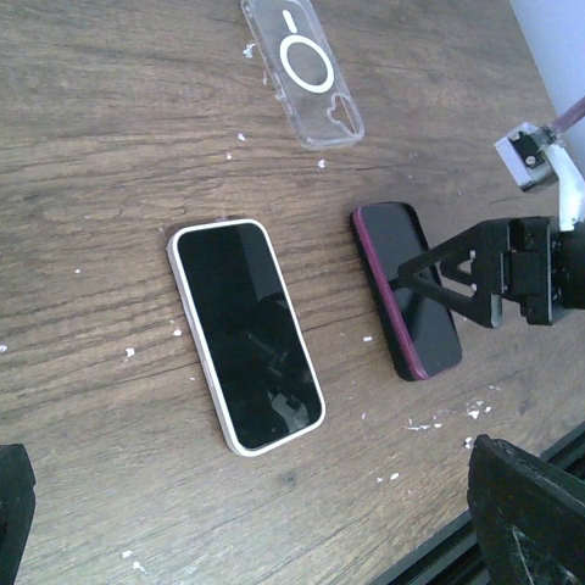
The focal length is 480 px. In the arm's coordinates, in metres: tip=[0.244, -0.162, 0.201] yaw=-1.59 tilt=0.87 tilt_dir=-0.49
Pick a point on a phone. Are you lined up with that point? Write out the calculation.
Phone: at (262, 383)
Spot straight below the gripper: (80, 461)
Error right in the image: about 0.107 m
Error up in the image: about 0.047 m
Image right, in the arm's axes = (cos(yaw), sin(yaw)) = (cos(-1.59), sin(-1.59)) = (-0.019, -1.000)
Image up, in the arm's axes = (-sin(yaw), cos(yaw)) = (1.000, -0.019)
Move = error right * image right + error up * image up = 0.107 * (-0.019, -1.000) + 0.047 * (1.000, -0.019) = (0.045, -0.108) m
Goal = tip + move = (0.244, -0.162) + (0.045, -0.108) = (0.289, -0.270) m
Length of the move = sqrt(0.045^2 + (-0.108)^2) = 0.117 m
Lined up (within 0.02 m)? 0.117 >= 0.02, so no
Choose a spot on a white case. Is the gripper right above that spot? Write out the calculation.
White case: at (206, 360)
Spot straight below the gripper: (80, 461)
Error right in the image: about 0.068 m
Error up in the image: about 0.059 m
Image right, in the arm's axes = (cos(yaw), sin(yaw)) = (cos(-1.59), sin(-1.59)) = (-0.019, -1.000)
Image up, in the arm's axes = (-sin(yaw), cos(yaw)) = (1.000, -0.019)
Move = error right * image right + error up * image up = 0.068 * (-0.019, -1.000) + 0.059 * (1.000, -0.019) = (0.058, -0.069) m
Goal = tip + move = (0.244, -0.162) + (0.058, -0.069) = (0.302, -0.231) m
Length of the move = sqrt(0.058^2 + (-0.069)^2) = 0.090 m
Lined up (within 0.02 m)? 0.090 >= 0.02, so no
